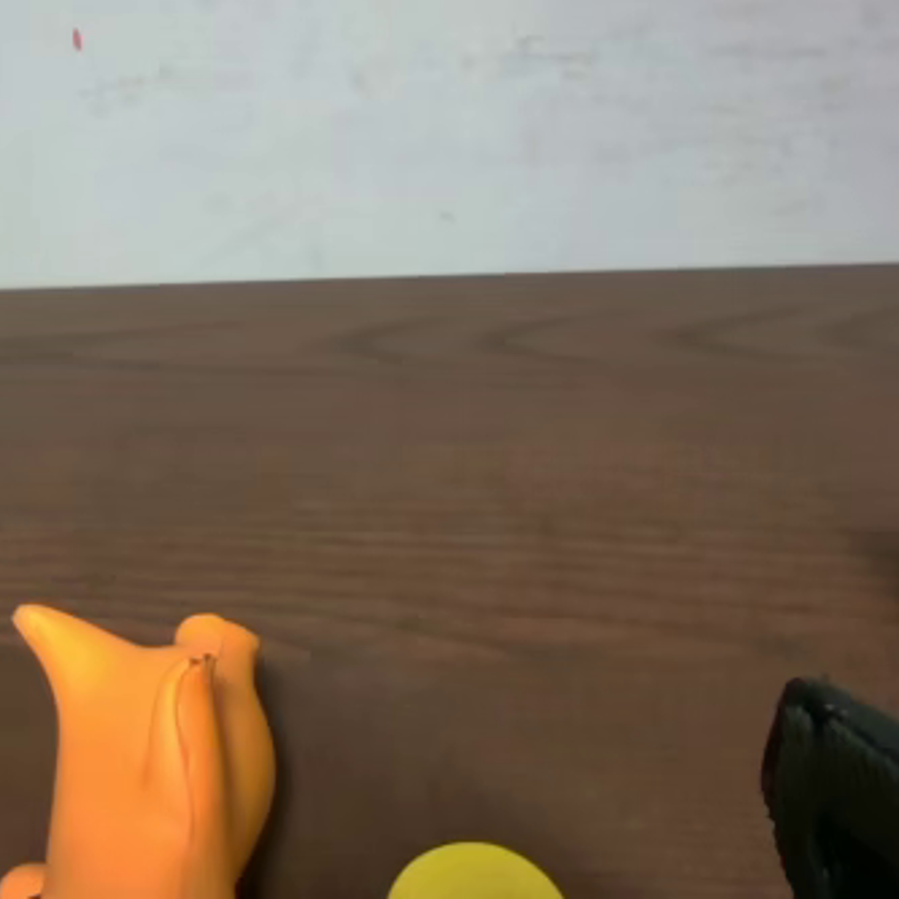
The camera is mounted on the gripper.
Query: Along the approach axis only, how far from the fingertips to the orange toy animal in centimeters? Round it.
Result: 7
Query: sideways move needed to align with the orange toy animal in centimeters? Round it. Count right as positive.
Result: -4
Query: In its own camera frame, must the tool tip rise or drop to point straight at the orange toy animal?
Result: down
